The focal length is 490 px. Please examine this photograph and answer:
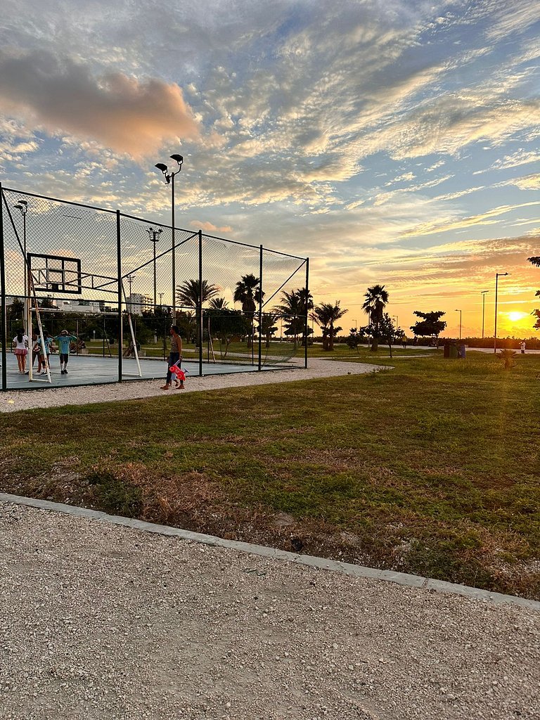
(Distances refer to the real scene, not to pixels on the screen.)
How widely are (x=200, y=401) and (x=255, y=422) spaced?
290 cm

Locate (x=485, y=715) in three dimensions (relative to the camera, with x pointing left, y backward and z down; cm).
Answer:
(-87, -196, 143)

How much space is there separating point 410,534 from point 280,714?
2074mm

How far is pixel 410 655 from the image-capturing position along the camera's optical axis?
2.34 meters

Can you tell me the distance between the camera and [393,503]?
437 cm

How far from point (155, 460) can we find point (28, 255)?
378 inches

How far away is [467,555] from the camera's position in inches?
133

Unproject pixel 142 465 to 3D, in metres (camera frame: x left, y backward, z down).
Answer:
(1.43, -5.44, 1.19)

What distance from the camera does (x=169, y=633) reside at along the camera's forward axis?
2.53 meters

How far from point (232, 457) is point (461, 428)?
418 centimetres

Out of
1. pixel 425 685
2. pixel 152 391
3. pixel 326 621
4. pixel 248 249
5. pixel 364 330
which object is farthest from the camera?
pixel 364 330

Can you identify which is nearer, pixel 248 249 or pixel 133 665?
pixel 133 665

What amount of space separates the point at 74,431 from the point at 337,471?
4232 mm

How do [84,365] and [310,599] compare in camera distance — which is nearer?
[310,599]

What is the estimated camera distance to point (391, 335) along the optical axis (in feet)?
144

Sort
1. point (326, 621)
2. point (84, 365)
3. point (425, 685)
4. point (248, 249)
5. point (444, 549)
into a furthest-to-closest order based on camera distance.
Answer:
1. point (84, 365)
2. point (248, 249)
3. point (444, 549)
4. point (326, 621)
5. point (425, 685)

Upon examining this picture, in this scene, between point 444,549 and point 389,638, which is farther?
point 444,549

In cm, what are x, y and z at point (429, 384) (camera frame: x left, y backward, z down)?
(-504, -1538, 79)

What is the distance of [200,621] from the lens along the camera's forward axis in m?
2.64

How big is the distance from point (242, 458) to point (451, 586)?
10.6 ft

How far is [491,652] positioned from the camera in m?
2.35

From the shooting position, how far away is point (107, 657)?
2.32m

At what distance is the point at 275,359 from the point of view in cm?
2288
